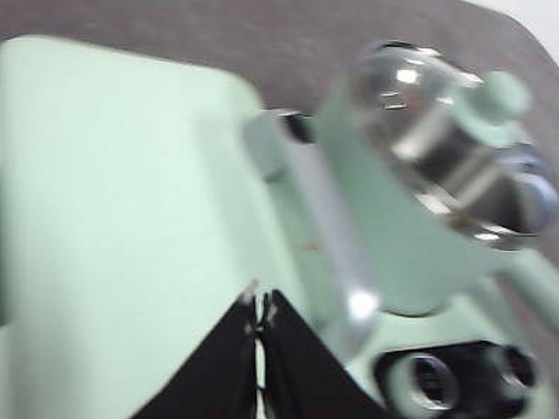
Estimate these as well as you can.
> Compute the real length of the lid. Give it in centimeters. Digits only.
14.7
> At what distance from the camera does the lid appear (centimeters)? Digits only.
37.5
